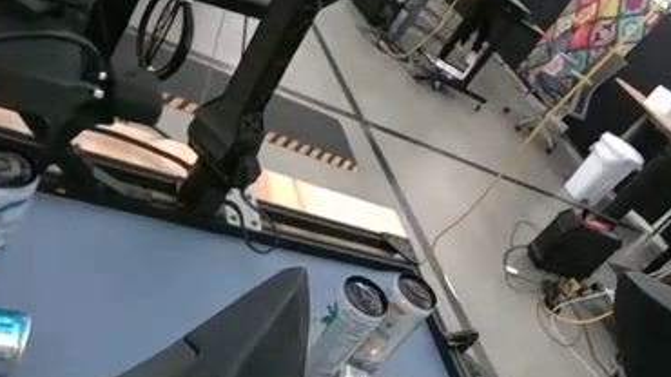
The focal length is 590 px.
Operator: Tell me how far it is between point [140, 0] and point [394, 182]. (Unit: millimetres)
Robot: 2277 millimetres
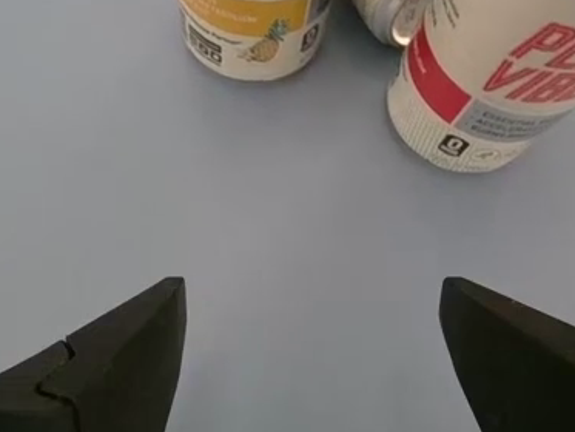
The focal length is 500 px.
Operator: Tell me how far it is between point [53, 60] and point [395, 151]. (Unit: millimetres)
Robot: 141 millimetres
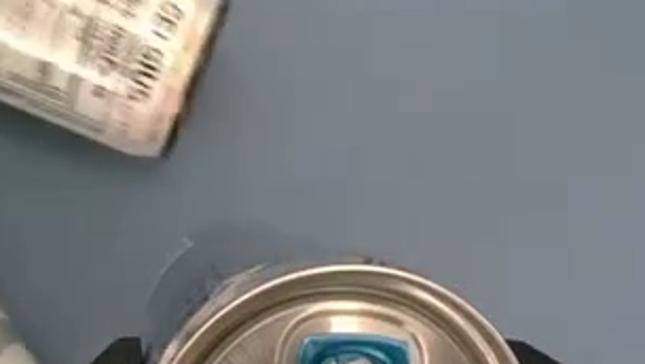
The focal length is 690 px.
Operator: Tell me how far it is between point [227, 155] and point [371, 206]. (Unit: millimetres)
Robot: 54 millimetres
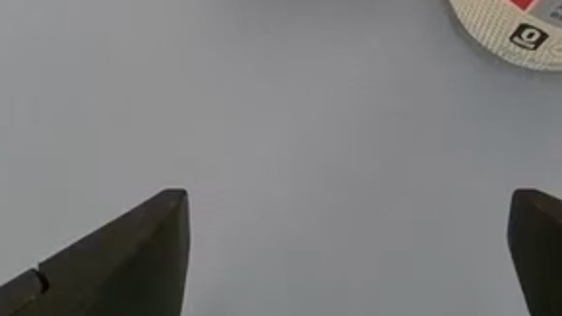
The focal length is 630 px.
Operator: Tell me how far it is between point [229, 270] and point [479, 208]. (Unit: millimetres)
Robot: 73 millimetres
